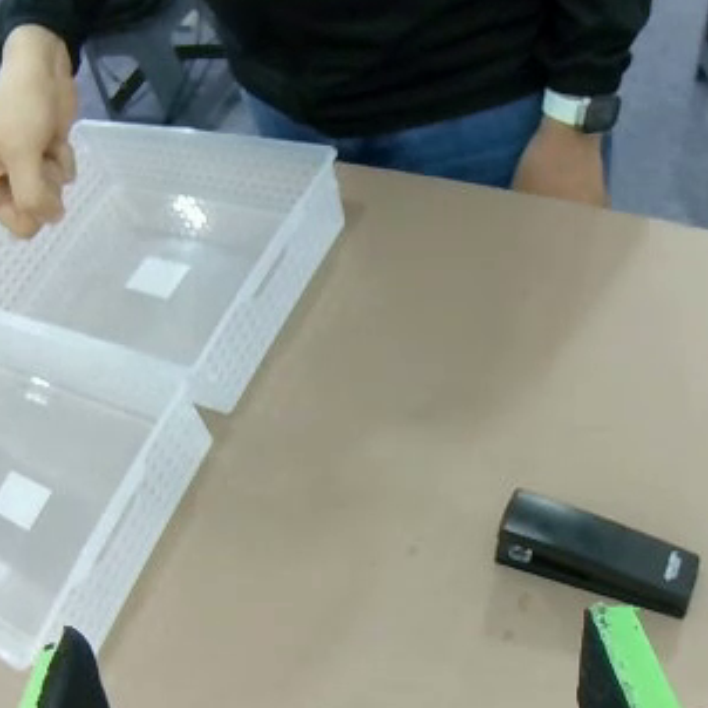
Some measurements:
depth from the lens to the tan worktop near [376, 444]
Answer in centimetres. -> 56.5 cm
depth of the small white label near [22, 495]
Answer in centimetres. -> 60.2 cm
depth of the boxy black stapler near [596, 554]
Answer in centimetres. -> 45.3 cm
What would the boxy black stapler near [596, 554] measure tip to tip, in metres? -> 0.113 m
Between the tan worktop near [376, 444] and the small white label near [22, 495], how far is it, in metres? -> 0.281 m
